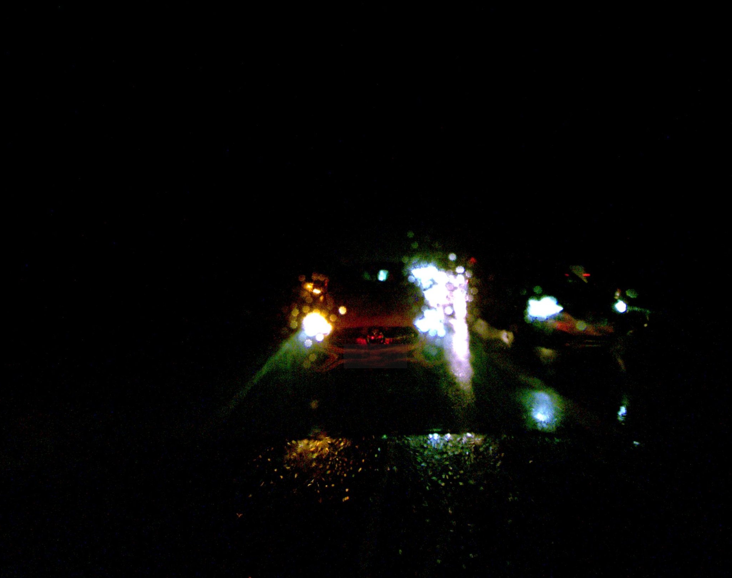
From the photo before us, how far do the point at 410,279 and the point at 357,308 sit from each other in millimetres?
1314

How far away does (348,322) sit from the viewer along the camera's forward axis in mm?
4081

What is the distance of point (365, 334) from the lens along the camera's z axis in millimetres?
3827

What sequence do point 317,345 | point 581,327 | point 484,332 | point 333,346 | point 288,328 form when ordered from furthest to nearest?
point 288,328 → point 484,332 → point 581,327 → point 317,345 → point 333,346

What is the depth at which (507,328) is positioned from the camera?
18.6ft

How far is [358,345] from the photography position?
3798mm

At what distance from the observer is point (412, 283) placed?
5.38 m

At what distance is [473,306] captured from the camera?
735 centimetres

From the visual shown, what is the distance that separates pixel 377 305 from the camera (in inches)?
186

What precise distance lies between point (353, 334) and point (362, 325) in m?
0.19

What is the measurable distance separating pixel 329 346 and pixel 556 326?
131 inches

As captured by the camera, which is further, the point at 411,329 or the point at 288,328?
the point at 288,328

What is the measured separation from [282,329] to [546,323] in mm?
5610

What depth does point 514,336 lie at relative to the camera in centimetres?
537

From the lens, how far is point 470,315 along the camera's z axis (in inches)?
310

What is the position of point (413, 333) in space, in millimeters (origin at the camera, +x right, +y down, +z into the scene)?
(569, 544, 3915)

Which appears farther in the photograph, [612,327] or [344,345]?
[612,327]

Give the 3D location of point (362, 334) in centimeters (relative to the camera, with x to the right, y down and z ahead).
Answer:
(-3, 52, 380)

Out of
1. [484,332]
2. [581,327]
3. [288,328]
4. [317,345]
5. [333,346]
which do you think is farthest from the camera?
[288,328]

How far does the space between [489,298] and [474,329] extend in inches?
47.6

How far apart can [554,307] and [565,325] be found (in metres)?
0.32

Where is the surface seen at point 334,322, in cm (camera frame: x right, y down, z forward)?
(-40, 42, 417)
